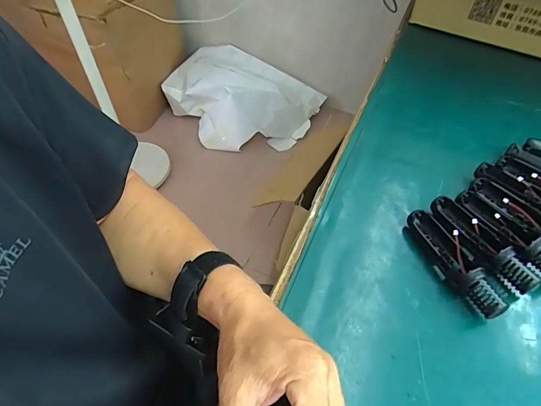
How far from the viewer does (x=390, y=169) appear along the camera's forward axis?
1.538 feet

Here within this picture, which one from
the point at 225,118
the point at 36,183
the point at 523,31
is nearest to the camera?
the point at 36,183

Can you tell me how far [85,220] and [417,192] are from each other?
35.1 cm

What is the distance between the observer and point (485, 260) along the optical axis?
36.6 cm

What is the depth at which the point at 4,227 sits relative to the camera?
0.208 m

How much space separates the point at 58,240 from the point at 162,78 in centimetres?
150.4

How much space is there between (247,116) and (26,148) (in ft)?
4.465

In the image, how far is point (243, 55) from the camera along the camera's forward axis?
1.719 metres

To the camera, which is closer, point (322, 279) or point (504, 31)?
point (322, 279)

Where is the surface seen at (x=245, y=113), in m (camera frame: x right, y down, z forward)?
(-0.102, -0.367, 1.527)

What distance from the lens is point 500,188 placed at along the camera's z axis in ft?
1.389

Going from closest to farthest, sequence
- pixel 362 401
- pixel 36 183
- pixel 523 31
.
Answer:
1. pixel 36 183
2. pixel 362 401
3. pixel 523 31

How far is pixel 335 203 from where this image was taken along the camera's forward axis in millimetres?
427

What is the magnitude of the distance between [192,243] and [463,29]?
2.062 feet

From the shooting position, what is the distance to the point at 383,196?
1.430 ft

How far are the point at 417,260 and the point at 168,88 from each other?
1476mm

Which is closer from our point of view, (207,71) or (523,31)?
(523,31)

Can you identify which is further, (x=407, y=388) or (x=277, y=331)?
(x=407, y=388)

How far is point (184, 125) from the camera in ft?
5.529

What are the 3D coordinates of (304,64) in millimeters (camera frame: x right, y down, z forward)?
(162, -652, 1746)

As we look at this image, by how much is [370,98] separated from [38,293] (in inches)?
19.16

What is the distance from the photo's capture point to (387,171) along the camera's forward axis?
18.36 inches

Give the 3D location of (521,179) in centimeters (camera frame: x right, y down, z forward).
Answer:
(28.8, -2.7, 42.7)
